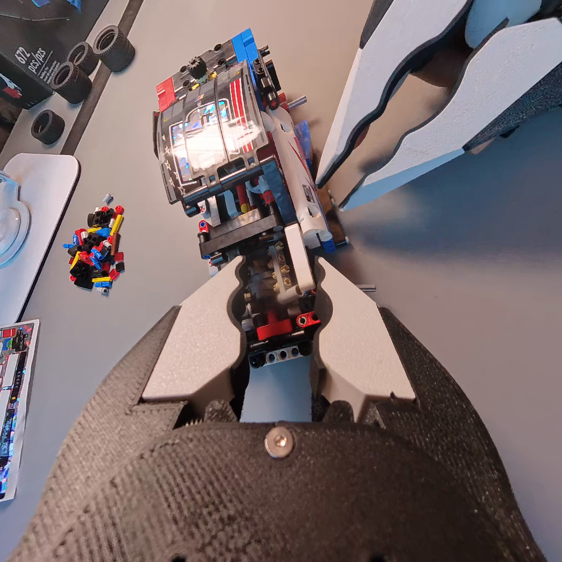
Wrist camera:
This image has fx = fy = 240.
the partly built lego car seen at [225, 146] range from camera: 130 millimetres
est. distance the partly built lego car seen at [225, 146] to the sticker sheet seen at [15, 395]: 318 millimetres
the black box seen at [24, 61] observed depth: 311 millimetres
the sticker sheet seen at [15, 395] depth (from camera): 235 millimetres
